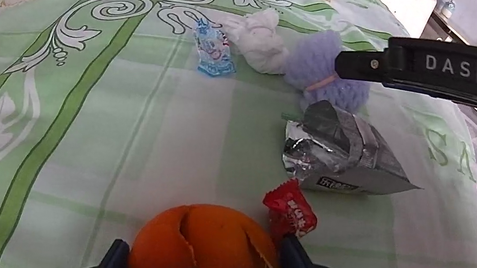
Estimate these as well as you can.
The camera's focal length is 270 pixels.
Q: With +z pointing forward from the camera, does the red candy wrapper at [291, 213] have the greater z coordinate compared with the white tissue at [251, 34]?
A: No
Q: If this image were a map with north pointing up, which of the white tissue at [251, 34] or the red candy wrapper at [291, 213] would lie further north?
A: The white tissue
